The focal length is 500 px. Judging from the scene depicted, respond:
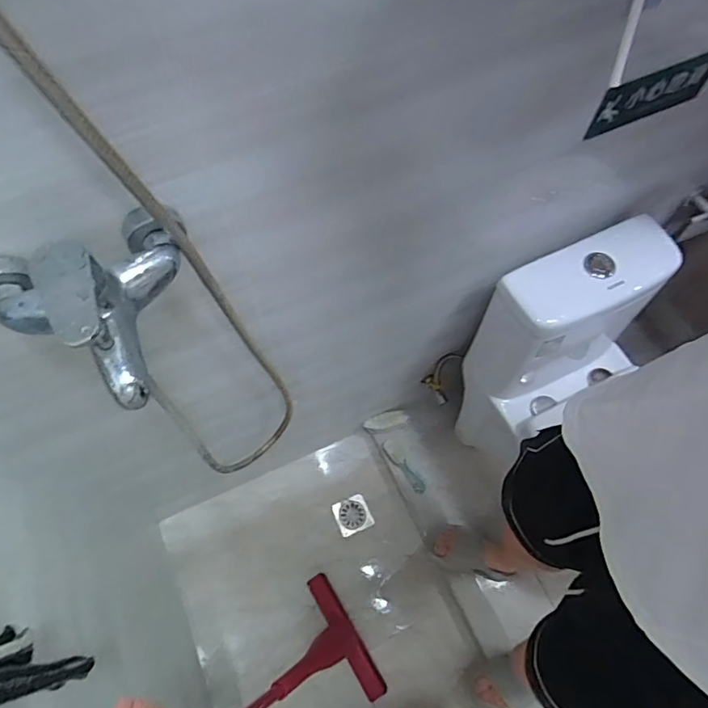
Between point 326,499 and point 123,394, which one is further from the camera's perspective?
point 326,499

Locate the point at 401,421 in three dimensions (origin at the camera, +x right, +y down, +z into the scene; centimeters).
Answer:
(14.0, 20.2, 148.7)

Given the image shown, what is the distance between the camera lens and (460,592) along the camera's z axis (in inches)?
54.02

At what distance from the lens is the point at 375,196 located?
64.9 centimetres

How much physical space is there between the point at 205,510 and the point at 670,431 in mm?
1314

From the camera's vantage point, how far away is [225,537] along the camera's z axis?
1.399m

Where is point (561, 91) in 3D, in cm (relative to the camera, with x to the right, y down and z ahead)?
(25.1, -31.8, 61.1)

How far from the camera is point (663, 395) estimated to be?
1.215 feet

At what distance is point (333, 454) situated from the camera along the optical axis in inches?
60.74

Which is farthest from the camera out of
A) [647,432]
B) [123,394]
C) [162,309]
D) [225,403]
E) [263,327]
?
[225,403]

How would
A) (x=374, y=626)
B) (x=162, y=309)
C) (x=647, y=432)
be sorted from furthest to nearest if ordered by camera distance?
(x=374, y=626), (x=162, y=309), (x=647, y=432)

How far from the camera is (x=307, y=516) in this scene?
57.62 inches

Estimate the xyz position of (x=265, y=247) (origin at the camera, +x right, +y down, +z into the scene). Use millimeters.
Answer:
(-110, -131, 616)

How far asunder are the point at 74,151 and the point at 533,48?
1.570 ft

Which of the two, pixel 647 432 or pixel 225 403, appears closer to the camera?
pixel 647 432

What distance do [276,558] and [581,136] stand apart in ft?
4.089

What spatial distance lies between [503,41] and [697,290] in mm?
1133

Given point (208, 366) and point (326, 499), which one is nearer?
point (208, 366)

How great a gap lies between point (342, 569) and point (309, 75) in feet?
4.197

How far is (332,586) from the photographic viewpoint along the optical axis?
136.8 centimetres

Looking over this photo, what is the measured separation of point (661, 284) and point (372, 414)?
0.812 meters

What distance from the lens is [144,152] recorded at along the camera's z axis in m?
0.442

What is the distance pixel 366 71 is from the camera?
0.480m
